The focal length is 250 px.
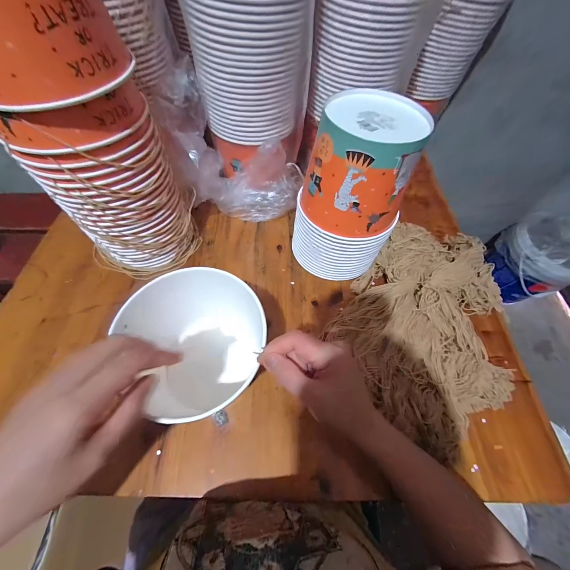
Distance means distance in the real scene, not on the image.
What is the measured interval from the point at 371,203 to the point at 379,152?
0.066 metres

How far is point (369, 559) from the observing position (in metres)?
0.202

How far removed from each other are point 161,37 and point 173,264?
1.199ft

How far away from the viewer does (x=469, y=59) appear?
1.731 feet

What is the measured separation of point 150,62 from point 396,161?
0.416 metres

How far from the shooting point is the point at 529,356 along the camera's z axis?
1.143 metres

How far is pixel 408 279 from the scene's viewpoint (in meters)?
0.421

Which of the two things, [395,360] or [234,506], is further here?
[395,360]

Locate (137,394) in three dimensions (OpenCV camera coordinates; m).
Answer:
(-0.115, 0.085, 0.194)

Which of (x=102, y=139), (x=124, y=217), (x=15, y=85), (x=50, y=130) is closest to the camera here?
(x=15, y=85)

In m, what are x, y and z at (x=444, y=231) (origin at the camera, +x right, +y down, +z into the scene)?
(0.349, -0.117, 0.544)

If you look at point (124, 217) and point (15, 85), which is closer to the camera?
point (15, 85)

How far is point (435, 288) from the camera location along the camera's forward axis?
39.9 centimetres

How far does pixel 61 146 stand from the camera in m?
0.267

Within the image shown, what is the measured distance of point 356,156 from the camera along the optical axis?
0.285m

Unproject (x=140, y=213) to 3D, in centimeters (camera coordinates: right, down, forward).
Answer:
(-21.3, -10.6, 36.7)

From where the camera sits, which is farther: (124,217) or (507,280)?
(507,280)

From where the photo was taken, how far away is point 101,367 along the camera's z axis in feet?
0.585

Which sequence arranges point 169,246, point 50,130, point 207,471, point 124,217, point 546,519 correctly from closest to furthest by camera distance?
point 50,130, point 207,471, point 124,217, point 169,246, point 546,519

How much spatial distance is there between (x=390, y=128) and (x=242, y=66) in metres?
0.249

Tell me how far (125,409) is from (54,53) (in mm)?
306

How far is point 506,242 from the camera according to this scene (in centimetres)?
108.9

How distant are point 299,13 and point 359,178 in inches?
9.79
